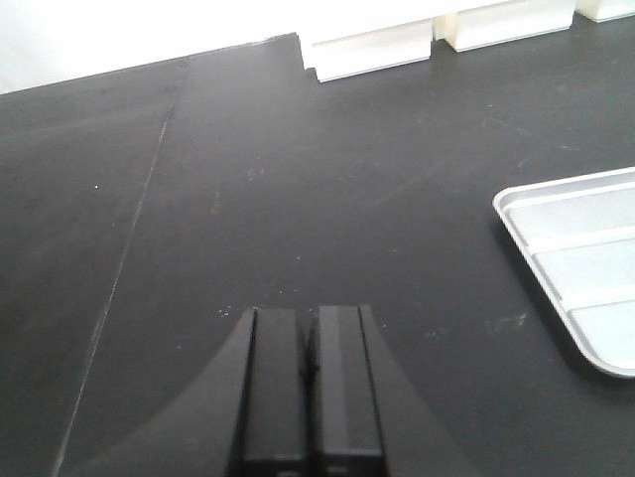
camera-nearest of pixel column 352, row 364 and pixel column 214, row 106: pixel column 352, row 364
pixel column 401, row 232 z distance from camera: 33.4 centimeters
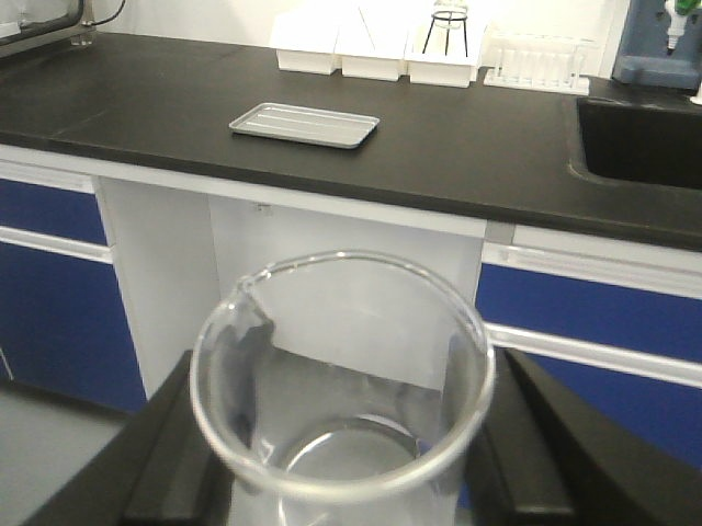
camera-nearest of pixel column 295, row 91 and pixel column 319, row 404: pixel column 319, row 404
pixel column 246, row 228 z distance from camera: 133.5 centimeters
